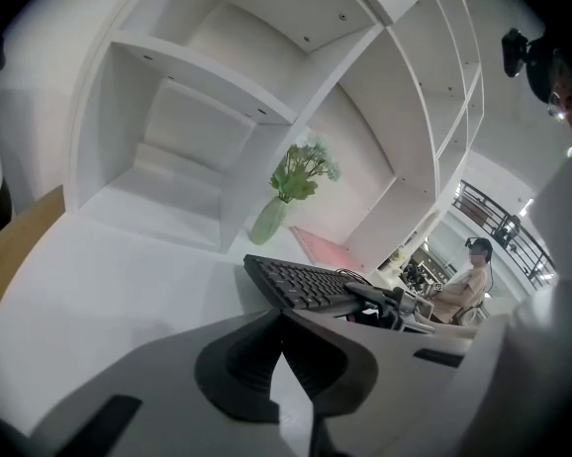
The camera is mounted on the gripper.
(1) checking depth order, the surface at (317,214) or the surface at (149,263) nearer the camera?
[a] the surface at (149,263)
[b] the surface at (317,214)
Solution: [a]
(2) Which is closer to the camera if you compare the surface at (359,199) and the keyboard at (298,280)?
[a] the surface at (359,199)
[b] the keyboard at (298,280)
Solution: [b]
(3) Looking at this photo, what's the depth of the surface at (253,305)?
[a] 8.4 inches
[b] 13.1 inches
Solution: [a]
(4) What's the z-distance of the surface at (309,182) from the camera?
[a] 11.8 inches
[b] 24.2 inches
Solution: [a]
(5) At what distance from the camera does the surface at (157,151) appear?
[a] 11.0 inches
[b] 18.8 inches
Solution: [a]
